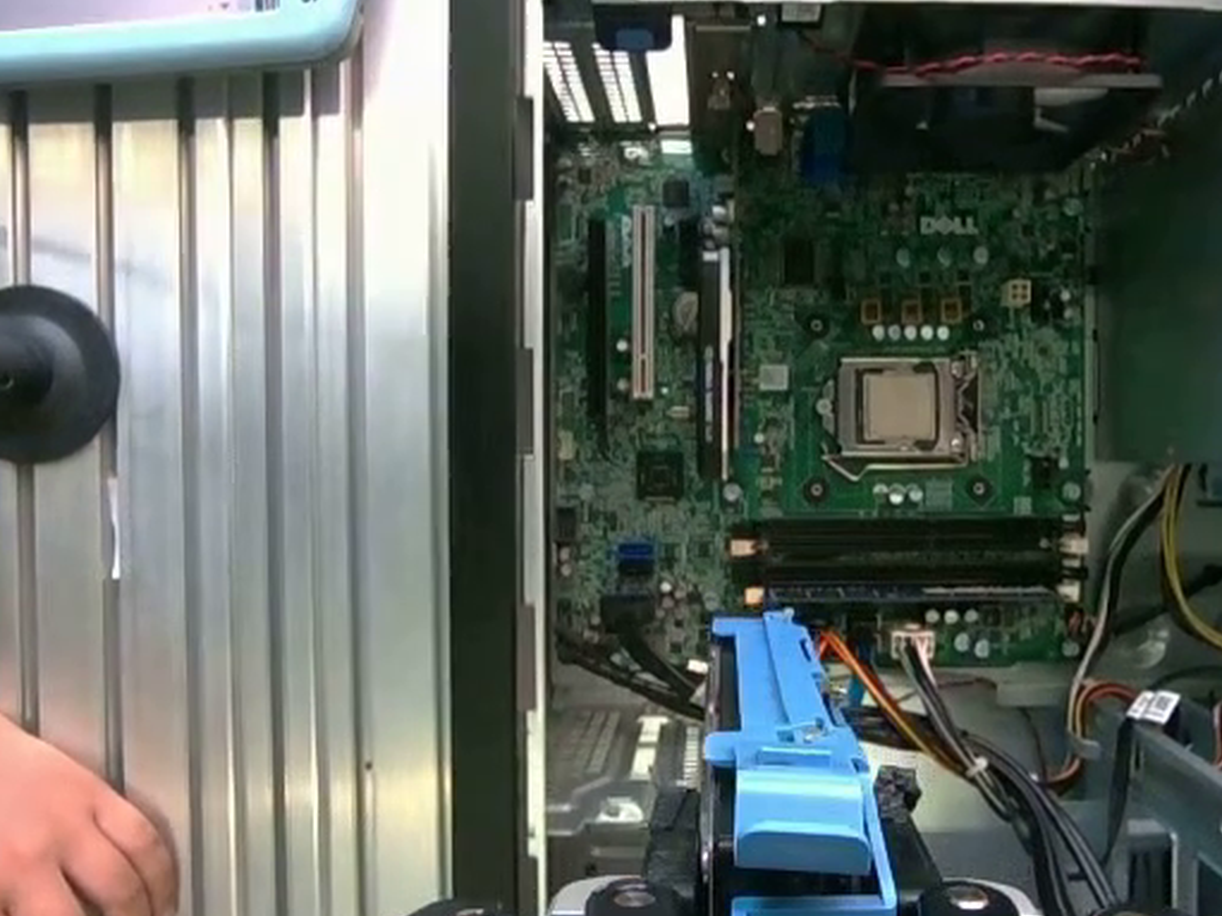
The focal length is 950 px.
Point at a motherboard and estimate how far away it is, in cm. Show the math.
Position in the image: (816, 383)
Edge pixels: (814, 622), (821, 182)
Span in pixels = sqrt((821 - 814)^2 + (622 - 182)^2) = 440 px
Physical span ≈ 19.9 cm
Depth = focal length * physical span / span in pixels = 950 * 19.9 / 440 = 43.0 cm
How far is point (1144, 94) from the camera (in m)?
0.30
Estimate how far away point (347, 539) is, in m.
0.45
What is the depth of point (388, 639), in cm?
44.8
